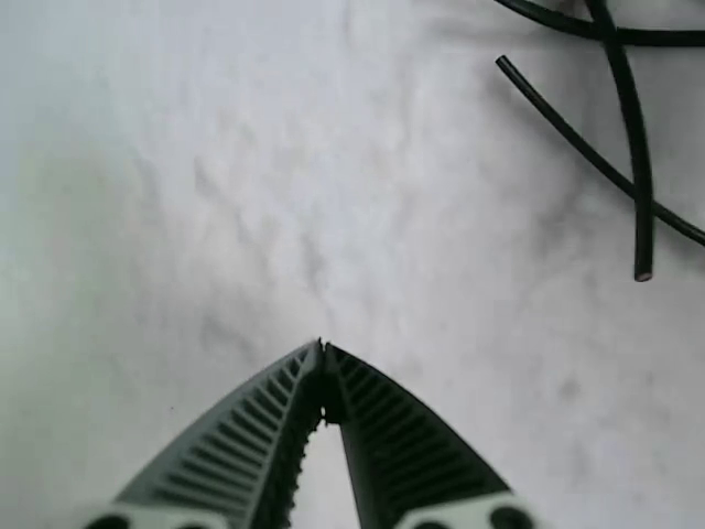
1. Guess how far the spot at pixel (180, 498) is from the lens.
7.9 cm
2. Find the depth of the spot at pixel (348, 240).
17.6 cm
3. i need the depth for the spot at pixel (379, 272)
17.3 cm
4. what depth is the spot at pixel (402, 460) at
9.0 cm
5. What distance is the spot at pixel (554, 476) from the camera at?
15.8 cm
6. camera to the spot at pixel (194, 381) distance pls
17.9 cm
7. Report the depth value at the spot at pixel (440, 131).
17.5 cm
